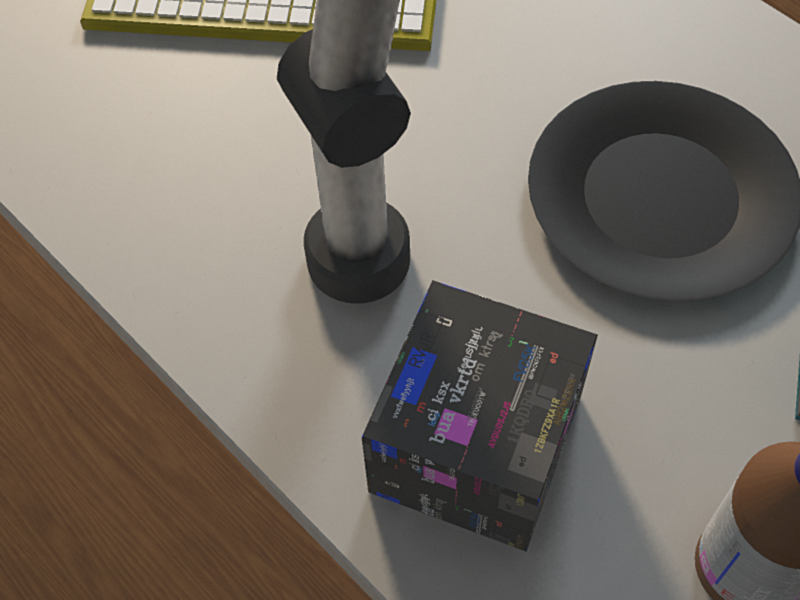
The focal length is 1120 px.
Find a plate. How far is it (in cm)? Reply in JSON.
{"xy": [665, 190], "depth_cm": 86.6}
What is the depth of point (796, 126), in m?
0.90
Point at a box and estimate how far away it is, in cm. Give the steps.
Position in the image: (477, 413)
Endpoints: (435, 517), (510, 306)
Apparent size = sqrt((510 - 435)^2 + (517 - 306)^2) = 224 px
True size: about 14.7 cm
Distance = focal length * true size / apparent size = 1120 * 14.7 / 224 = 73.5 cm
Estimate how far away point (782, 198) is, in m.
0.85
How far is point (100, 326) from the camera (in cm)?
182.7
